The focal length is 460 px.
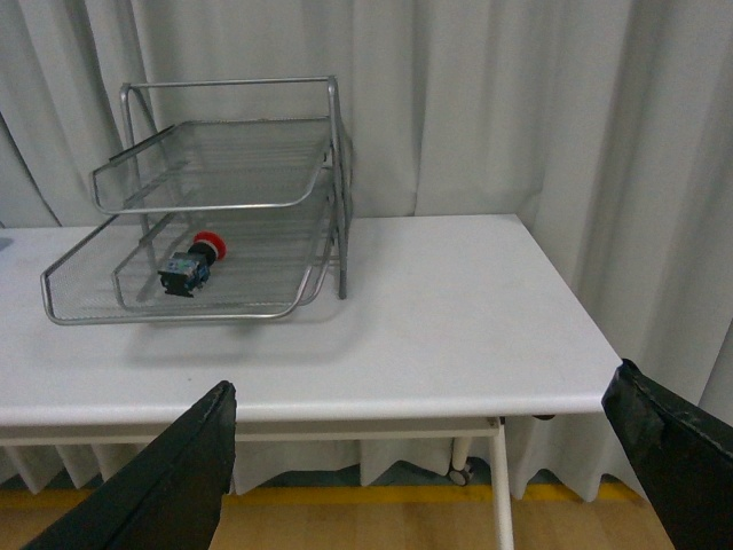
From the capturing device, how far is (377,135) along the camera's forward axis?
2.474ft

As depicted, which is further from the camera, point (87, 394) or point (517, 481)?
point (517, 481)

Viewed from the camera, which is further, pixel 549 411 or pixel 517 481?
pixel 517 481

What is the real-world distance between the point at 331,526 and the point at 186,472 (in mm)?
1171

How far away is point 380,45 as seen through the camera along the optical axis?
0.675m

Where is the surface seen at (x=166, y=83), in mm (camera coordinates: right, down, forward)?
(-287, -283, 648)

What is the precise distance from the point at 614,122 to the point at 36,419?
0.849 meters

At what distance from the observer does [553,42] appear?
2.248 ft

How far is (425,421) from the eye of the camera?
1.576ft

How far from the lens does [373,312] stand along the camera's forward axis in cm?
59.1

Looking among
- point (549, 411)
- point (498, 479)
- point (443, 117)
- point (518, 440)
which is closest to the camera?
point (549, 411)

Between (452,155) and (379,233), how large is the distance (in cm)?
18.1

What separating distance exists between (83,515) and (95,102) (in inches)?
32.56

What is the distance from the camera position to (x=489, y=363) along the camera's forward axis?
0.501 metres

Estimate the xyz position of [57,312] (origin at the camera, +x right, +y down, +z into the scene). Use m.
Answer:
(-0.302, 0.031, 0.440)

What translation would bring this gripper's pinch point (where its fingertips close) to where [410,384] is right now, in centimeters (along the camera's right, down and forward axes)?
(3.7, 8.6, 37.6)

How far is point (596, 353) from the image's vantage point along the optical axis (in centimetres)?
51.2

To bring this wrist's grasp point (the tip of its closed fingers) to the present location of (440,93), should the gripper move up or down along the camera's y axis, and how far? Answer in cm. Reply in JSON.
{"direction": "up", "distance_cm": 31.5}

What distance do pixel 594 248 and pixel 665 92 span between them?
26.9cm

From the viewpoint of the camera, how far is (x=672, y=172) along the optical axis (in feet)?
2.223

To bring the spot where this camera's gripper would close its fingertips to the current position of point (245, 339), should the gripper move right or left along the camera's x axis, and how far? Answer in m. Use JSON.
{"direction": "left", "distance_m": 0.154}

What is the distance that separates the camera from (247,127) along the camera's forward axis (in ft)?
2.492

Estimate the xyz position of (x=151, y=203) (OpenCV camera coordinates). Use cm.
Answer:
(-31.5, -11.3, 66.2)

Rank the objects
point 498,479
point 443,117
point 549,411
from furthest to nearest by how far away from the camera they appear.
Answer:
point 443,117, point 498,479, point 549,411

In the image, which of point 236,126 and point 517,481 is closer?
point 236,126

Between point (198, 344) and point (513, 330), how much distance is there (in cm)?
37.9

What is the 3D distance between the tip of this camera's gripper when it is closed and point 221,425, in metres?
0.039
